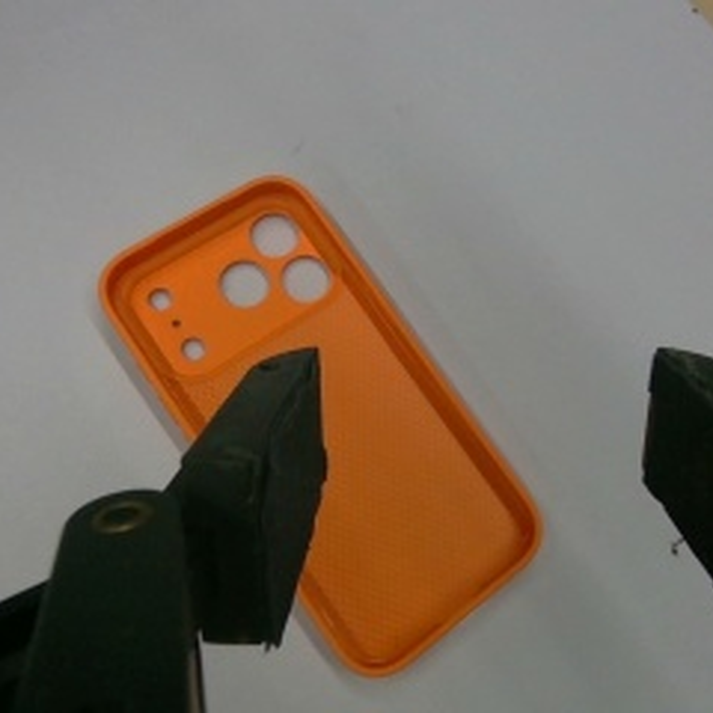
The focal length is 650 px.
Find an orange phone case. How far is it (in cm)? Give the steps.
Location: (239, 289)
Edge pixels: (185, 217), (462, 617)
Size in pixels = sqrt((462 - 185)^2 + (617 - 217)^2) = 487 px
True size ≈ 15.6 cm
Distance from the camera = focal length * true size / size in pixels = 650 * 15.6 / 487 = 20.8 cm
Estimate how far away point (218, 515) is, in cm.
7.0
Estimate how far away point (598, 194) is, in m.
0.249
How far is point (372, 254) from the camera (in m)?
0.228
